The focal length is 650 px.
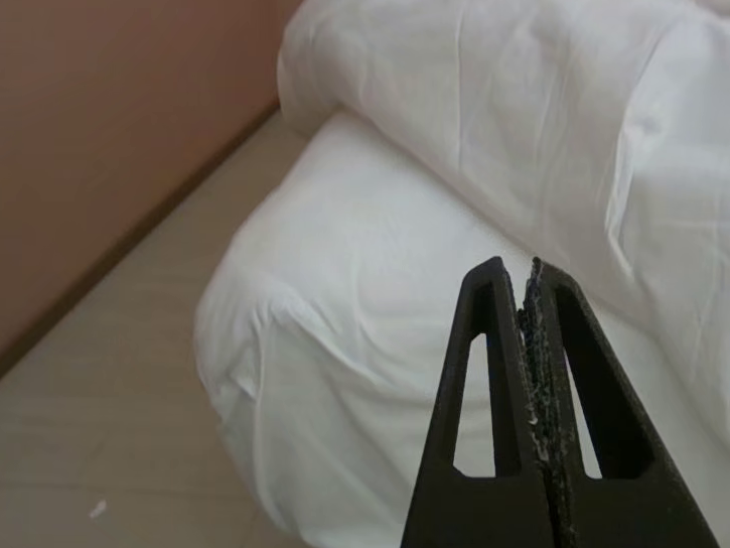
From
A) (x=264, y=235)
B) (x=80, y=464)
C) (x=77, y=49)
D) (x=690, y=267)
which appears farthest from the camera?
(x=77, y=49)

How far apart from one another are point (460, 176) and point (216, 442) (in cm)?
78.1

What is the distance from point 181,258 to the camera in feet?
5.457

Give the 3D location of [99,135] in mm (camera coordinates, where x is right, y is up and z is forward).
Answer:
(-579, 305, 1598)

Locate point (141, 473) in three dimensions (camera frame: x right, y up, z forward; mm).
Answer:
(-337, -310, 1063)

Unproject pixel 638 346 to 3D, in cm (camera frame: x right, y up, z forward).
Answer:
(17.0, -4.4, 38.3)

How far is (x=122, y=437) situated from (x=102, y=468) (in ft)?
0.220

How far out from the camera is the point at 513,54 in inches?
18.30

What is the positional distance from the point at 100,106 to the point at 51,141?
0.188m

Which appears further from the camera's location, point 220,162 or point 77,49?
point 220,162

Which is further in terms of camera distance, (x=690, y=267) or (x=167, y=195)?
(x=167, y=195)

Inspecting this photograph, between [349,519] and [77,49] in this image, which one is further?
[77,49]

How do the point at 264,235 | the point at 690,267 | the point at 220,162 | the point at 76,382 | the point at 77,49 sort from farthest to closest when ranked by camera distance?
the point at 220,162 → the point at 77,49 → the point at 76,382 → the point at 264,235 → the point at 690,267

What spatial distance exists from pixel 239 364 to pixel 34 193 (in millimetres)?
1099

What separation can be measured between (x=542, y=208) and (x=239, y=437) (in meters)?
0.283

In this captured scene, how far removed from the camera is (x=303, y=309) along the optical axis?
0.445m

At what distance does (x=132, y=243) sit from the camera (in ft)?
5.642

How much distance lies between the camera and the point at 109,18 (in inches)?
64.05

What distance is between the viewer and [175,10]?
1.899 metres

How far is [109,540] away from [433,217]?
748 mm

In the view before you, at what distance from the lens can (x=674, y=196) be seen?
338 millimetres

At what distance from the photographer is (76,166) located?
1523 mm

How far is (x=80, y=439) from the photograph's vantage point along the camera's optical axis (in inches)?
44.99
